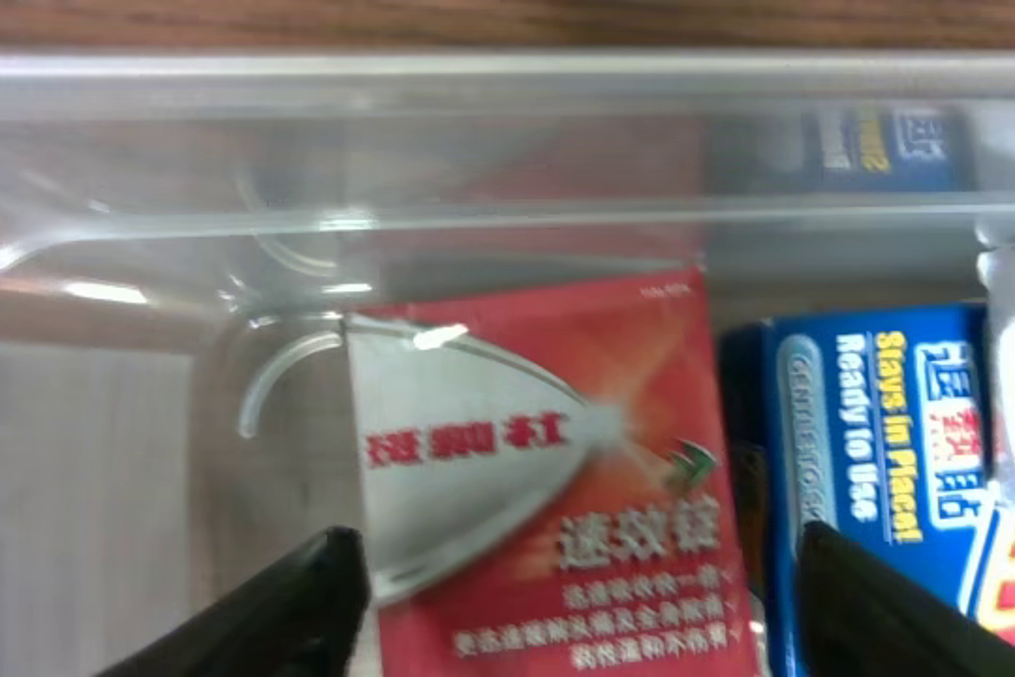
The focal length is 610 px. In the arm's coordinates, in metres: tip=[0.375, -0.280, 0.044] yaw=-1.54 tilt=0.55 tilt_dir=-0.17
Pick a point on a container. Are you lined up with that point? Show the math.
Container: at (128, 422)
Spot straight below the gripper: (552, 540)
Error right in the image ~ -0.093 m
Error up in the image ~ 0.017 m
Image right, in the arm's axes = (cos(yaw), sin(yaw)) = (cos(-1.54), sin(-1.54)) = (0.031, -1.000)
Image up, in the arm's axes = (-sin(yaw), cos(yaw)) = (1.000, 0.031)
Move = error right * image right + error up * image up = -0.093 * (0.031, -1.000) + 0.017 * (1.000, 0.031) = (0.014, 0.094) m
New position = tip + move = (0.375, -0.280) + (0.014, 0.094) = (0.389, -0.186) m
Length of the move = sqrt(0.014**2 + 0.094**2) = 0.095 m
Lined up (within 0.02 m)? 0.095 >= 0.02, so no
